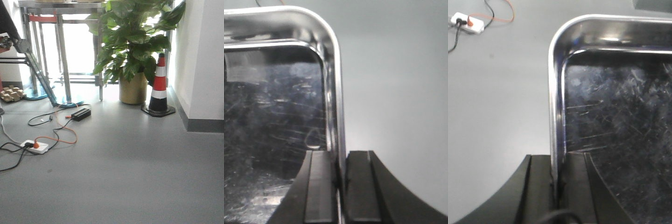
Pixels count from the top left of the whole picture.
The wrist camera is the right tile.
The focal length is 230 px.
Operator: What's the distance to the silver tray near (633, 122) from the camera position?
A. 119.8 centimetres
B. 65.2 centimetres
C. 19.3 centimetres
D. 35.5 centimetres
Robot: C.
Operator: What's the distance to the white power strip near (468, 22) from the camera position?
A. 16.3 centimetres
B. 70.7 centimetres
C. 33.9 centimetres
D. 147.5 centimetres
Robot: D.
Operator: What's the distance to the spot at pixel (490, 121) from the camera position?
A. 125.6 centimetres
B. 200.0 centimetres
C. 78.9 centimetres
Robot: A.
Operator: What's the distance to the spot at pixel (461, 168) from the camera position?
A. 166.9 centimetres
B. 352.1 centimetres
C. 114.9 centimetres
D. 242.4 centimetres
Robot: C.
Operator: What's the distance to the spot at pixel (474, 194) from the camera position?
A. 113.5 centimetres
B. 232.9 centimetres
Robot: A.
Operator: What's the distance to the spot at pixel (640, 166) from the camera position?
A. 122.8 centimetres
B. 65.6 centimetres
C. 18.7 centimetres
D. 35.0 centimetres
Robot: C.
